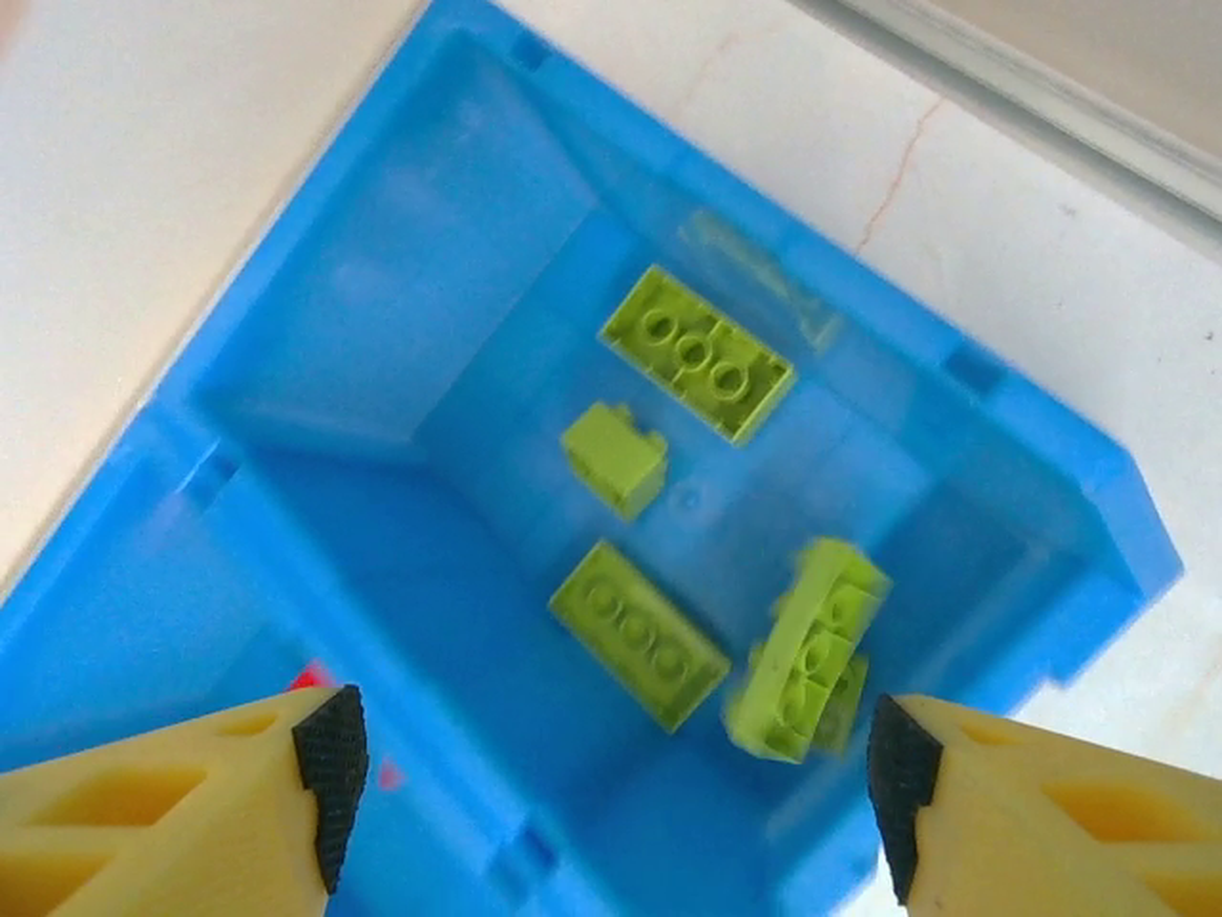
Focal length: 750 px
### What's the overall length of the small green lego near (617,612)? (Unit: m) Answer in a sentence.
The estimate for the length of the small green lego near (617,612) is 0.063m.

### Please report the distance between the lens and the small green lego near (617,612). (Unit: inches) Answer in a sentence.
In camera coordinates, the small green lego near (617,612) has a depth of 10.6in.

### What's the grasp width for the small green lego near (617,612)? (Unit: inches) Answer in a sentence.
The width of the small green lego near (617,612) is 1.2in.

